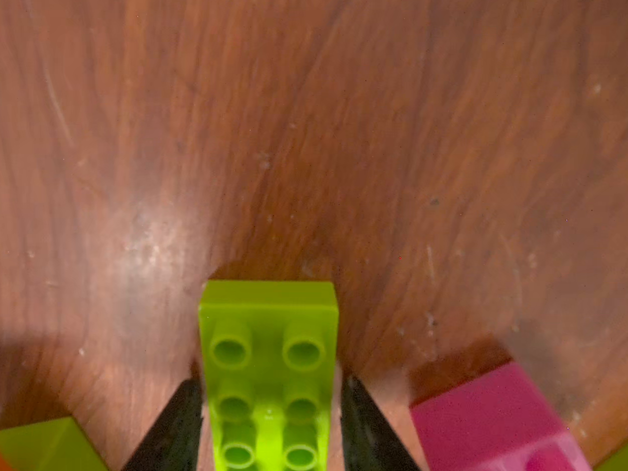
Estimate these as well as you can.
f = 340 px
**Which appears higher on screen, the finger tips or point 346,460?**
the finger tips

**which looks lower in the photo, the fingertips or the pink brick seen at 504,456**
the pink brick seen at 504,456

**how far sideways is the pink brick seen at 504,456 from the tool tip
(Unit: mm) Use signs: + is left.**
-52

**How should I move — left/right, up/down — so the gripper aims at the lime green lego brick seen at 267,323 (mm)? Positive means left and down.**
[+3, -33]

